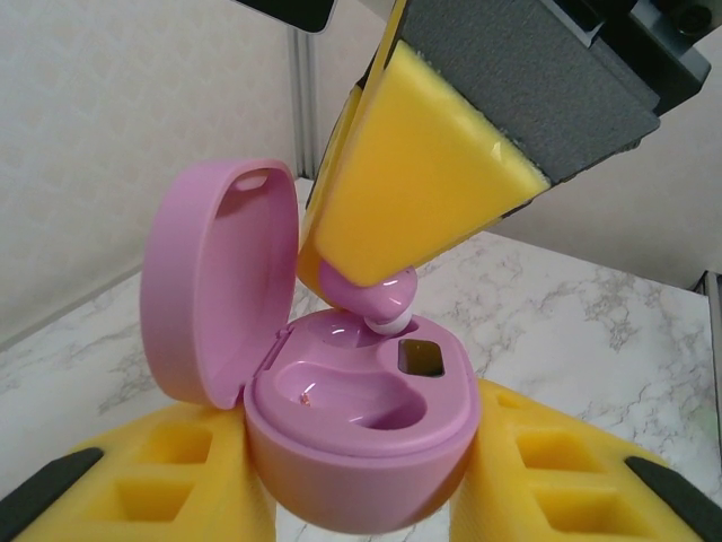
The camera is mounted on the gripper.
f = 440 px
As for the spot at (687, 475) and the pink earbud at (380, 299), the farther away is the spot at (687, 475).
A straight line from the pink earbud at (380, 299) to the pink oval charging case at (361, 446) would be 1.2 in long.
Comparing the pink oval charging case at (361, 446) and the spot at (349, 320), the smaller distance from the camera belongs to the pink oval charging case at (361, 446).
The z-distance from the camera to the spot at (344, 497) is 2.8 in.
As far as I can tell, the spot at (632, 93) is 3.1 in from the camera.
As the crow flies, the spot at (344, 497) to the spot at (687, 475) is 18.5 in.
Between the spot at (363, 197) and the spot at (80, 364), the nearer to the camera turns out to be the spot at (363, 197).
The camera sees the spot at (575, 35) at a depth of 3.0 in.
